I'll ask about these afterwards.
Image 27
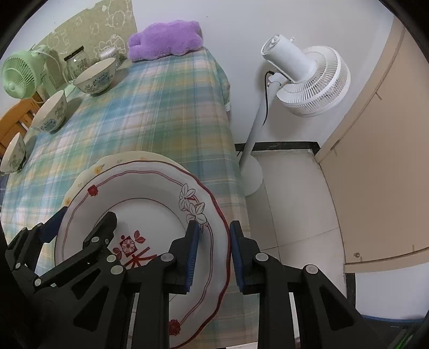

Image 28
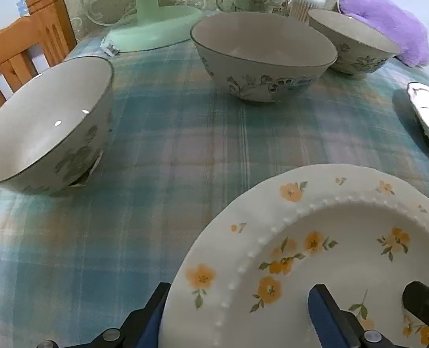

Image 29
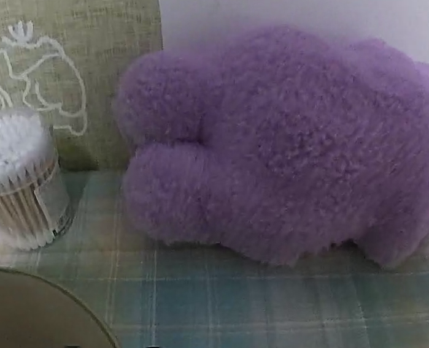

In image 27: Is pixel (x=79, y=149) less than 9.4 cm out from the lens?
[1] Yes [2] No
2
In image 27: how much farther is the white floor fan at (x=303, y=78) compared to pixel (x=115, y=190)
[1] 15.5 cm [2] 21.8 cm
2
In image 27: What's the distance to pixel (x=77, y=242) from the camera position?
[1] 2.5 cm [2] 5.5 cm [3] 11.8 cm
3
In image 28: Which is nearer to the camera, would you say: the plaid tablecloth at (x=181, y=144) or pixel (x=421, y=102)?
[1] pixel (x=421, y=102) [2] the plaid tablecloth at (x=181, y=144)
2
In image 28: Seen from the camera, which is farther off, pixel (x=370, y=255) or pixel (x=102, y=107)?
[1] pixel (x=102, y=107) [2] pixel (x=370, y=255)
1
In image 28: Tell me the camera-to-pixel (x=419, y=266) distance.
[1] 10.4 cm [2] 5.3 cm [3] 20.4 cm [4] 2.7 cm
1
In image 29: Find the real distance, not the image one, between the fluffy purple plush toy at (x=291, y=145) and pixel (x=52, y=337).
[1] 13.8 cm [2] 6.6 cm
1
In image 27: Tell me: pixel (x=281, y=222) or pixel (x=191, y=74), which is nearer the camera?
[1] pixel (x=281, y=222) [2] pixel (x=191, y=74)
2
